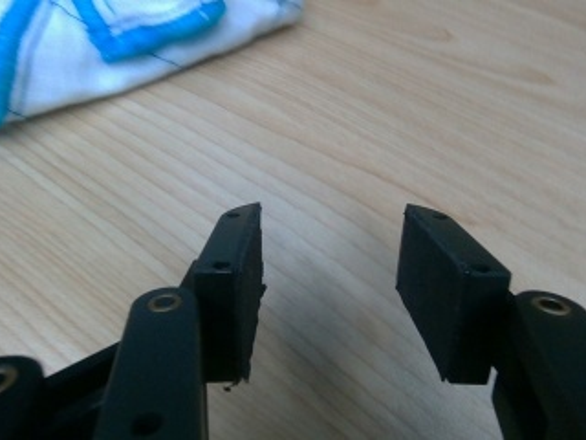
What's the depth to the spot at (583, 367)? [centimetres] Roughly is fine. 5
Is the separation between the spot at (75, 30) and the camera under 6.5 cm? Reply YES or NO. NO
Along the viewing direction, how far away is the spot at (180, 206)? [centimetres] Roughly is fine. 14
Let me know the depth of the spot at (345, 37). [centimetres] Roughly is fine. 19
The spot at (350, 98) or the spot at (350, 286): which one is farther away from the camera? spot at (350, 98)
